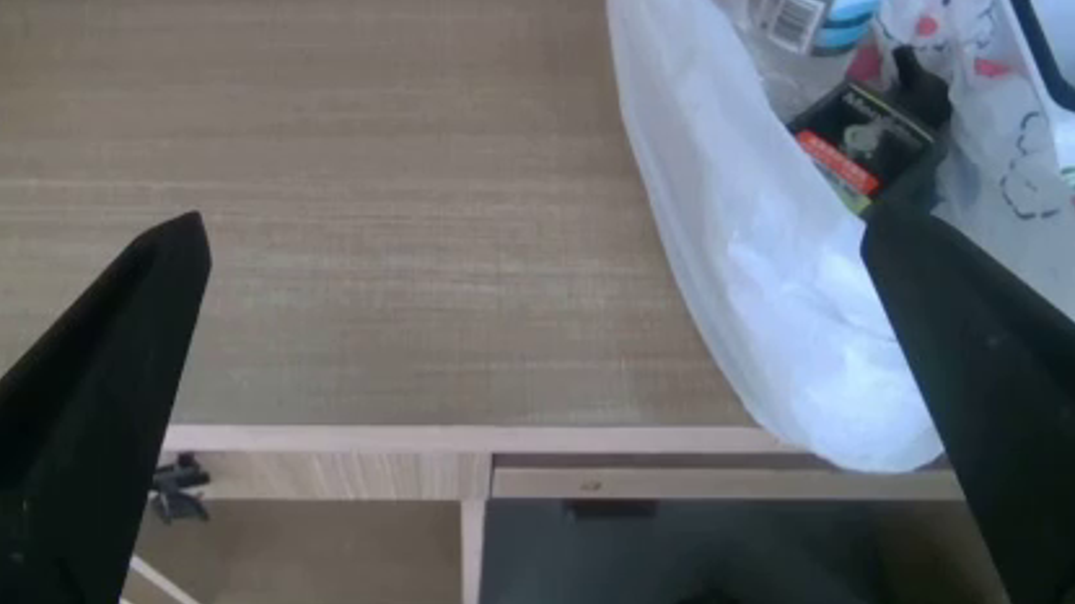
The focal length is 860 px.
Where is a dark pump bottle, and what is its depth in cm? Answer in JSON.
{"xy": [871, 130], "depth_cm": 40.2}
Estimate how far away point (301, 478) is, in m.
0.462
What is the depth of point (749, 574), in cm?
101.9
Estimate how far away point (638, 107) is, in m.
0.386
